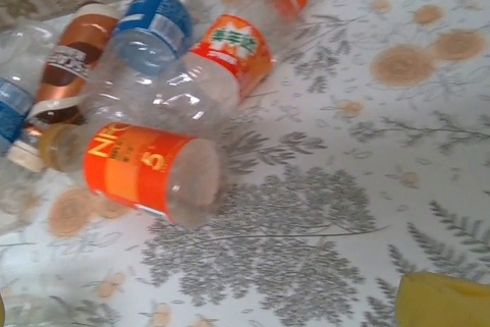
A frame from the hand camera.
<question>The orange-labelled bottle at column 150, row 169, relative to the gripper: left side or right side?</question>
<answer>left</answer>
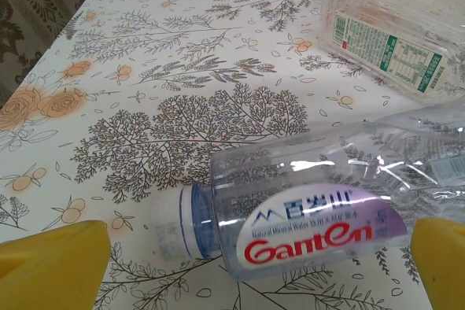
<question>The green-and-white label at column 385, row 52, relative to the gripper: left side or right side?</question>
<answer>right</answer>
